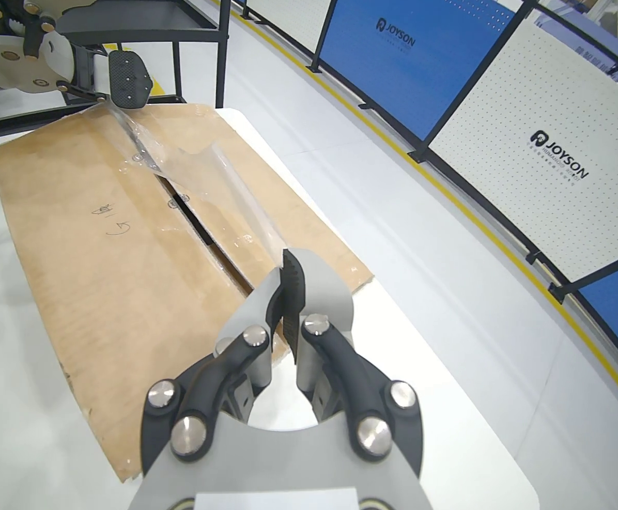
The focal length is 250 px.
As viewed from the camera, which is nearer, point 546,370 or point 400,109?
point 546,370

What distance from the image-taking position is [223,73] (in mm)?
718

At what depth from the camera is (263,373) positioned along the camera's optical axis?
0.273ft

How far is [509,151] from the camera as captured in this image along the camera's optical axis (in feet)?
5.82

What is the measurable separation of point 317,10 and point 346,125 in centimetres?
122.2

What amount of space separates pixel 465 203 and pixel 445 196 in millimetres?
190

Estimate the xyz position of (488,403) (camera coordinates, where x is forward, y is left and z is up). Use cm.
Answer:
(114.6, -81.3, -68.2)

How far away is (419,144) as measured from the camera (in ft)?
7.20

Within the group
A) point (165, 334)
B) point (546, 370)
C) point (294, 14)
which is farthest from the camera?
point (294, 14)

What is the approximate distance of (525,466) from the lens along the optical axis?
1.03 meters

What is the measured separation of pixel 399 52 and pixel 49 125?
2.53 metres

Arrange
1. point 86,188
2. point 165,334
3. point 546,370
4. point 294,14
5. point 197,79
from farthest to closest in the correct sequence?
point 294,14 > point 197,79 > point 546,370 > point 86,188 > point 165,334

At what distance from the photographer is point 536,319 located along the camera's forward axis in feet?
5.17

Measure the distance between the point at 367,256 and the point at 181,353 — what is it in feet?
4.32

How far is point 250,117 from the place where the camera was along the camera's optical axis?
1821 mm

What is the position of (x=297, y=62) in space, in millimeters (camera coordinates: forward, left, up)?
(2691, 138, 2119)

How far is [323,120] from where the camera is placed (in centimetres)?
212.5

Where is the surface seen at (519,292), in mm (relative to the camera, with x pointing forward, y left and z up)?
(1663, -1367, -255)

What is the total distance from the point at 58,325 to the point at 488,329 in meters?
1.74

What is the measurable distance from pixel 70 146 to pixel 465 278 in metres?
1.82

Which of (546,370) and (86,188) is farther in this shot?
(546,370)

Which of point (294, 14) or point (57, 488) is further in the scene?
point (294, 14)

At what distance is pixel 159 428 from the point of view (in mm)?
58
